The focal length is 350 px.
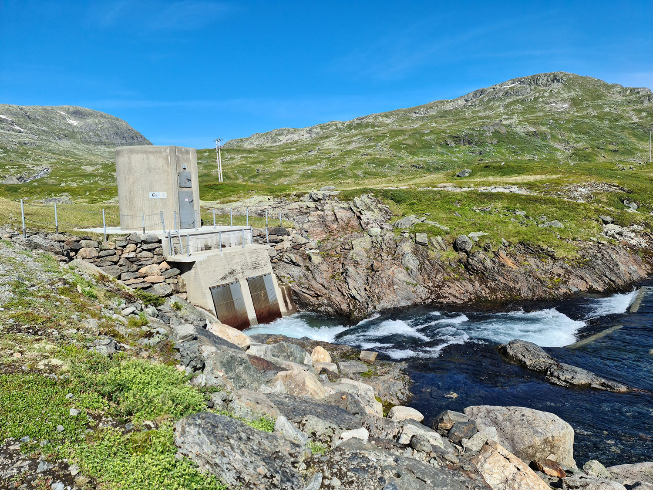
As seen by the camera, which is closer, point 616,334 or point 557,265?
point 616,334

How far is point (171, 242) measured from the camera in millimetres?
23484

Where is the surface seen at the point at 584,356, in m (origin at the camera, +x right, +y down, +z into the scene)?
(13.19, 5.71, 18.02)

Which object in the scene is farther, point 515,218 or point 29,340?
point 515,218

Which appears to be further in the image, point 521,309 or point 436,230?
point 436,230

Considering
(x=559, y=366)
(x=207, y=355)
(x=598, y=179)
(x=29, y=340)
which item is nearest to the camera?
(x=29, y=340)

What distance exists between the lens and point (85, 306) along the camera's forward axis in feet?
40.1

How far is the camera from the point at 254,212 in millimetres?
40906

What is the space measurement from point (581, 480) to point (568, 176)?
58.5 meters

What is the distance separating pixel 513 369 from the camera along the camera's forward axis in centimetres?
1717

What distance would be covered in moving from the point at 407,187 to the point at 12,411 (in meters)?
51.5

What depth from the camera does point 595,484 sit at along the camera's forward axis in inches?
350

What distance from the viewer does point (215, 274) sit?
24.1 metres

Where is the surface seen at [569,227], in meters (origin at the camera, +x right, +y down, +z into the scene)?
(23.84, -1.75, 34.66)

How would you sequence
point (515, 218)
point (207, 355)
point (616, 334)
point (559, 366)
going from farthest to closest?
1. point (515, 218)
2. point (616, 334)
3. point (559, 366)
4. point (207, 355)

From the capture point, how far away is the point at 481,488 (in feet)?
25.9

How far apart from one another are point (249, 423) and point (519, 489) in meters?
6.56

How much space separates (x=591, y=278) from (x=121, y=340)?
33.9m

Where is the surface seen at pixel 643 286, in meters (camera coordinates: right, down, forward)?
(25.54, 3.37, 28.45)

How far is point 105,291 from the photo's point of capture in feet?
48.3

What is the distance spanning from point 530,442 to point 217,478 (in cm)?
954

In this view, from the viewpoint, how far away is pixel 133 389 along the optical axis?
26.4 feet

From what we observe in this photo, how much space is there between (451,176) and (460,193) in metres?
24.9
